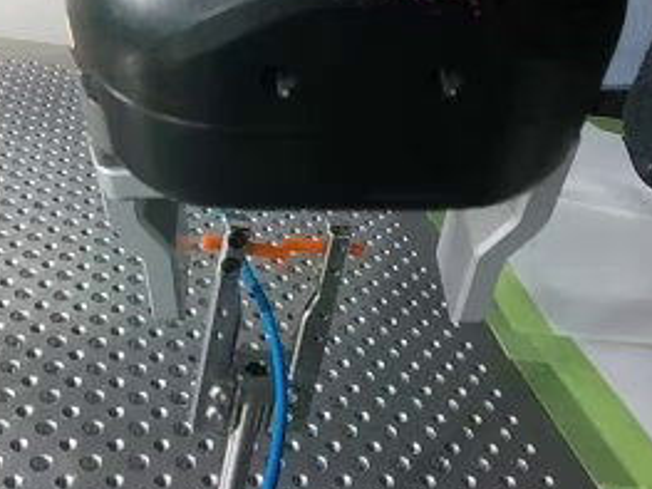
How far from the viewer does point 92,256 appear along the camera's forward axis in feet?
1.45

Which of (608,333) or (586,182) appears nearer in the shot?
(608,333)

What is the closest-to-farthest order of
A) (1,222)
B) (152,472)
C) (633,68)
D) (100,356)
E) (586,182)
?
(152,472)
(100,356)
(1,222)
(586,182)
(633,68)

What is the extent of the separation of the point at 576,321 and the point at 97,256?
0.30 metres

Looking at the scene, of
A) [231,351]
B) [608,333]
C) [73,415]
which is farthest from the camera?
[608,333]

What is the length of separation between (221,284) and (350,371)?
0.779 feet

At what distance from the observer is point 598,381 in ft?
1.46

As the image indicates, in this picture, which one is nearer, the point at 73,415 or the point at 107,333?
the point at 73,415

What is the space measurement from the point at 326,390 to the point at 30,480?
0.490 feet

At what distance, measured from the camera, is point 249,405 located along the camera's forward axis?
19.8 centimetres

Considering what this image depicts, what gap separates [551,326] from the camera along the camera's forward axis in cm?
48.4

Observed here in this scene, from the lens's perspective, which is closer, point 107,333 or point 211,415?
point 211,415

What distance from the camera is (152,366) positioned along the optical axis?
0.37 m

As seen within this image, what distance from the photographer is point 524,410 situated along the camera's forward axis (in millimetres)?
405

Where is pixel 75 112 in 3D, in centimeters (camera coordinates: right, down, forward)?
(-20.9, -11.0, 61.8)

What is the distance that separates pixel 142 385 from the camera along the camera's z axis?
0.36 metres

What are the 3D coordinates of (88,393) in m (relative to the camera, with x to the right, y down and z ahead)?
(-0.112, 0.070, 0.345)

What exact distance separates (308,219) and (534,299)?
0.16m

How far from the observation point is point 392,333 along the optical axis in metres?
0.44

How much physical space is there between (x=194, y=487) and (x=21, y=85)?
0.46 metres

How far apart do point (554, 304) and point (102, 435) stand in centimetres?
31.5

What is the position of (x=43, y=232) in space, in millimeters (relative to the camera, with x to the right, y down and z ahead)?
(-174, -8, 453)

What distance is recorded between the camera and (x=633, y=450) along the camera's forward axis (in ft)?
1.30
